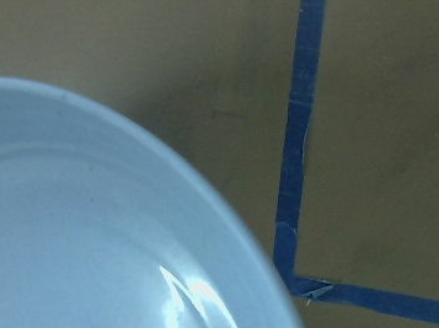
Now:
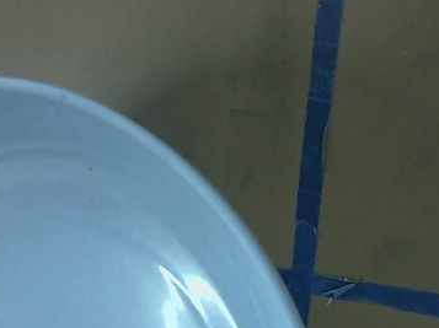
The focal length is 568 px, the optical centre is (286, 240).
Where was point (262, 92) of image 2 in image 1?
[244, 95]
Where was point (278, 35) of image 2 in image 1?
[260, 38]
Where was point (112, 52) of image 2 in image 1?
[97, 52]
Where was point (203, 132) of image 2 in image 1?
[186, 133]
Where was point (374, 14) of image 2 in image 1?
[354, 19]
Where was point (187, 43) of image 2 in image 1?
[171, 45]
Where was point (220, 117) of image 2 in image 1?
[203, 118]
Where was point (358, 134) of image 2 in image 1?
[338, 138]
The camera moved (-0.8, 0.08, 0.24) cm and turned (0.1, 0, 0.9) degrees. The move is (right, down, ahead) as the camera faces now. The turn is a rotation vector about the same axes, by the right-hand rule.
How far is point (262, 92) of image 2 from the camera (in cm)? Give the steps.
In image 1: (244, 95)
Lens distortion: small
With the camera's turn undone = (244, 95) rotated by (-0.1, 0, -0.9) degrees = (242, 97)
Parallax in x = 242 - 262 = -20 px
Pixels from centre = 242 - 286 = -44 px
Depth = (focal length * move right - pixels from centre * move ahead) / parallax = (568 * (-0.8) - (-44) * 0.24) / (-20) = (-454.4 - (-10.56)) / (-20) = -443.84 / (-20) = 22.2 cm
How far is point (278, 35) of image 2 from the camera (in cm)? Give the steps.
In image 1: (260, 38)
Lens distortion: small
With the camera's turn undone = (260, 38) rotated by (-0.1, 0, -0.9) degrees = (257, 40)
Parallax in x = 257 - 278 = -21 px
Pixels from centre = 257 - 286 = -29 px
Depth = (focal length * move right - pixels from centre * move ahead) / parallax = (568 * (-0.8) - (-29) * 0.24) / (-21) = (-454.4 - (-6.96)) / (-21) = -447.44 / (-21) = 21.3 cm
